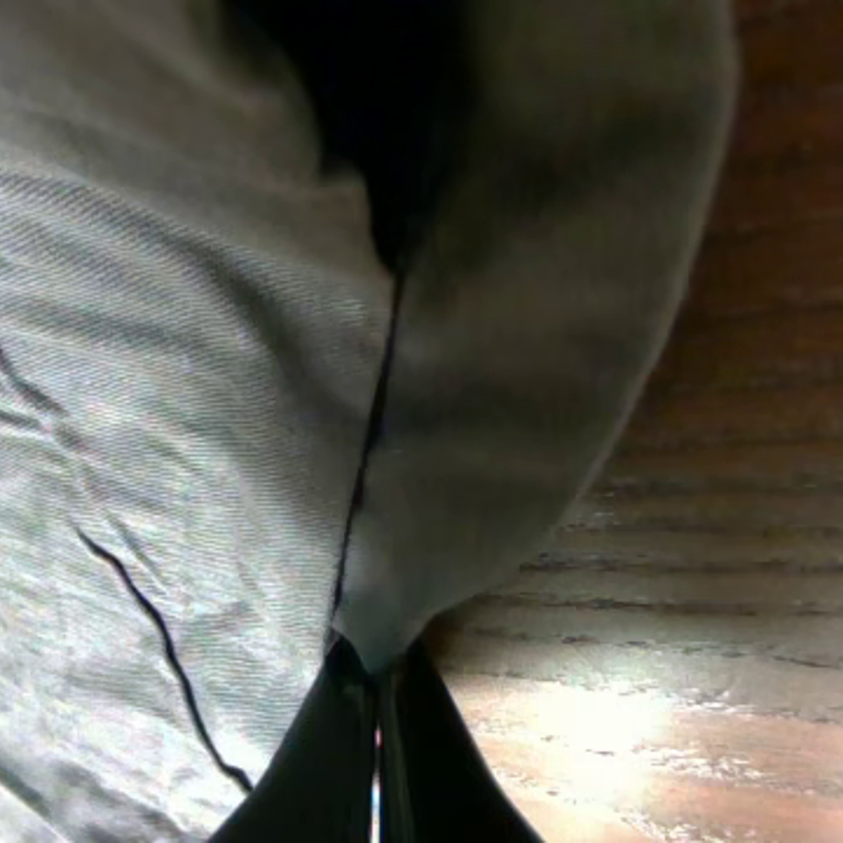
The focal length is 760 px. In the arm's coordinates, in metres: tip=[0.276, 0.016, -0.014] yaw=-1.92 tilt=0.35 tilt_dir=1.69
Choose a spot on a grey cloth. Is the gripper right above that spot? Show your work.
Grey cloth: pixel (17, 282)
Spot straight below the gripper: (387, 679)
Error right in the picture ≈ -0.043 m
Error up in the picture ≈ 0.048 m
Picture right, in the arm's axes = (cos(yaw), sin(yaw)) = (cos(-1.92), sin(-1.92)) = (-0.342, -0.940)
Picture up, in the arm's axes = (-sin(yaw), cos(yaw)) = (0.940, -0.342)
Move = error right × picture right + error up × picture up = -0.043 × (-0.342, -0.940) + 0.048 × (0.940, -0.342) = (0.060, 0.024) m
Goal = tip + move = (0.276, 0.016) + (0.060, 0.024) = (0.336, 0.040) m
Distance to move = √(0.060² + 0.024²) = 0.065 m
Lined up (within 0.02 m)? 0.065 ≥ 0.02, so no
